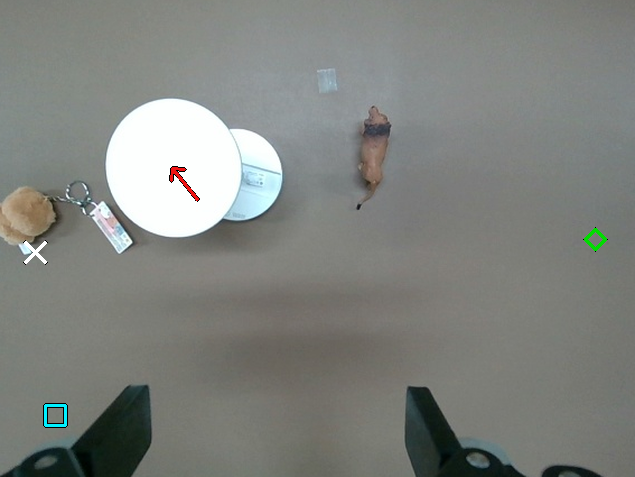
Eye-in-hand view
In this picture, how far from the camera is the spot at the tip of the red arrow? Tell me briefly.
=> Roughly 36.8 cm from the viewpoint.
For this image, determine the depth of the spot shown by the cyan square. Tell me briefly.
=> 62.8 cm, roughly.
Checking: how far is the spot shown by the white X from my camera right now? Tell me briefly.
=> The camera is 59.5 cm from the spot shown by the white X.
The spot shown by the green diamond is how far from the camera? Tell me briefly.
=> I'd say 62.0 cm.
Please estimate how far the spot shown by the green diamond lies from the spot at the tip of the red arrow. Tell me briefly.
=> It comes to 58.0 cm.
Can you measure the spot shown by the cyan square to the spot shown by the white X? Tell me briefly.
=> That's roughly 24.1 cm.
